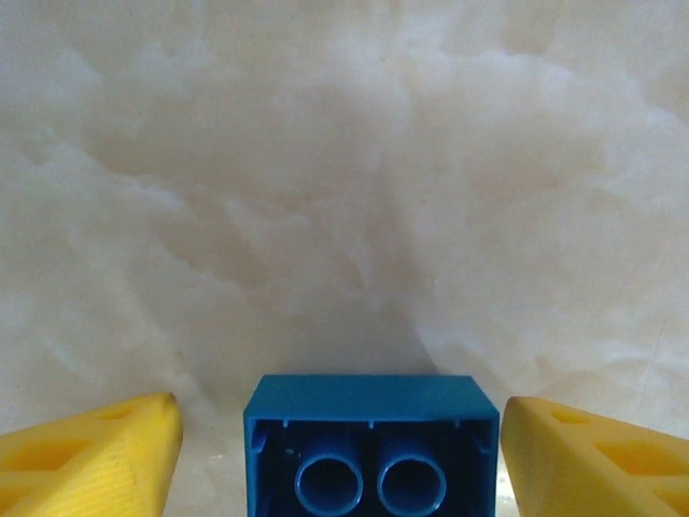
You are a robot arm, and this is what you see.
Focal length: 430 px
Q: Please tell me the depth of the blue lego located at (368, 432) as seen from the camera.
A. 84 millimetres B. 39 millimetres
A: A
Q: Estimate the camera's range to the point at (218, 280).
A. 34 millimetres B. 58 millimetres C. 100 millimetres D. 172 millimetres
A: C
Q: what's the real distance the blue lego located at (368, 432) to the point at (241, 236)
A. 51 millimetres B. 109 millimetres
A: A
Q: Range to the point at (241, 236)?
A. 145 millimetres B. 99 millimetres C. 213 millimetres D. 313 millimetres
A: B
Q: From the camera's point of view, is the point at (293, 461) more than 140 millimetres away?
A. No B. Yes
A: A
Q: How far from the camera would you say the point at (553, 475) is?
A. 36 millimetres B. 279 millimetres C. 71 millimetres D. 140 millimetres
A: C
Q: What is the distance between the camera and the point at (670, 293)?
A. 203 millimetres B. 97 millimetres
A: B
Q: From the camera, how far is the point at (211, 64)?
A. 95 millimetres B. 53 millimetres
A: A
